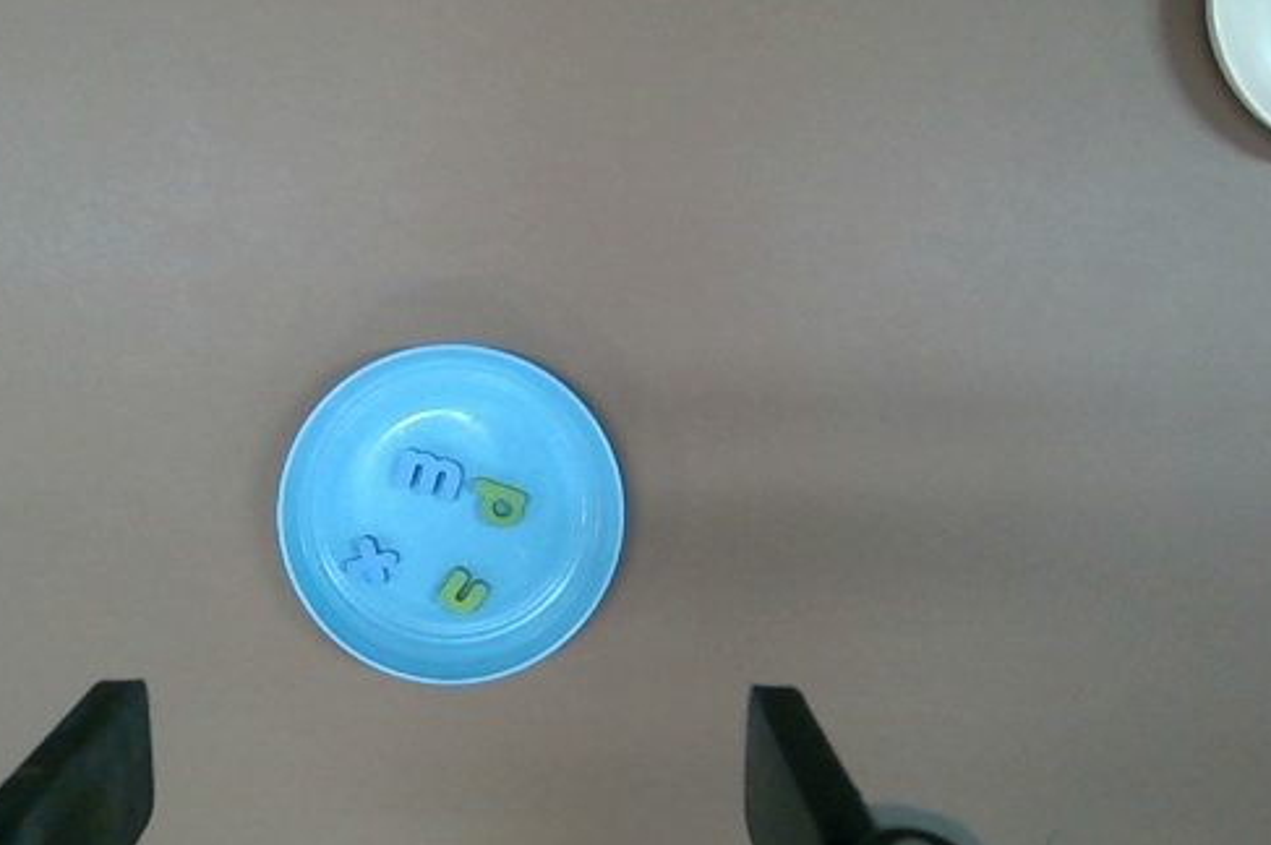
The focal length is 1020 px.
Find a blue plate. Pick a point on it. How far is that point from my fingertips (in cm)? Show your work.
Where the fingertips would meet: at (448, 742), depth ≈ 16.4 cm
Blue plate: at (447, 499), depth ≈ 60.3 cm
Ahead = object depth - fingertip depth = 60.3 - 16.4 = 43.9 cm
Right of the fingertips ≈ -2.8 cm
Down from the fingertips ≈ 2.0 cm
Total distance = √(ahead² + right² + down²) = √(43.9² + (-2.8)² + 2.0²) = 44.0 cm
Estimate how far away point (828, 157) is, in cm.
60.7
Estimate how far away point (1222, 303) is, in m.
0.623
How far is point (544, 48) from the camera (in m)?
0.596
